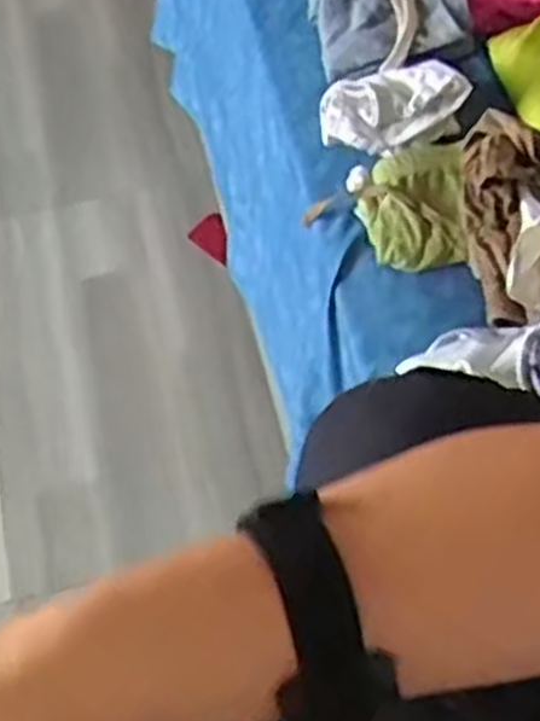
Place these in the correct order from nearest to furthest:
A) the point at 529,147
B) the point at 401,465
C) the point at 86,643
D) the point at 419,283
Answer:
the point at 86,643 → the point at 401,465 → the point at 529,147 → the point at 419,283

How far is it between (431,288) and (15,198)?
0.87m

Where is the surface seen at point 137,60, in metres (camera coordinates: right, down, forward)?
(-0.223, -0.503, 1.643)

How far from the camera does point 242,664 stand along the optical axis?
26.4 centimetres

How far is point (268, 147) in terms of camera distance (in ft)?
3.05

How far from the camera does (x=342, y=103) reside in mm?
820

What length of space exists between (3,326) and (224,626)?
1126 millimetres

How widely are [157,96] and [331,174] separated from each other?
2.508 ft

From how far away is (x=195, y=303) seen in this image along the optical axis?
1337 mm

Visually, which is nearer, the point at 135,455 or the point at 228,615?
the point at 228,615

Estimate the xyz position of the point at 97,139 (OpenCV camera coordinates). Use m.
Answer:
(-0.265, -0.338, 1.495)

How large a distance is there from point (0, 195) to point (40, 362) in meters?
0.31

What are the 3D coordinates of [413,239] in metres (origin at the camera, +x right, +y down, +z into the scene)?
(0.112, -0.094, 0.754)

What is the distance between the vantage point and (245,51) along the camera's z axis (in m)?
0.95

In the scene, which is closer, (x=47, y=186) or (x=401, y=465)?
(x=401, y=465)

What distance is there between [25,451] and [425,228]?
2.217ft

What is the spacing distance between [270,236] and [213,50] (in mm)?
282

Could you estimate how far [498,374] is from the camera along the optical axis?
68.0 cm

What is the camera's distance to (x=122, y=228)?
1.40m

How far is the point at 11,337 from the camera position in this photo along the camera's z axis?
1.31 metres

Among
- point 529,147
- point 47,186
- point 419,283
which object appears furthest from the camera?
point 47,186

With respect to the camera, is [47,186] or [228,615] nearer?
[228,615]

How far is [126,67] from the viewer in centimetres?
164.6
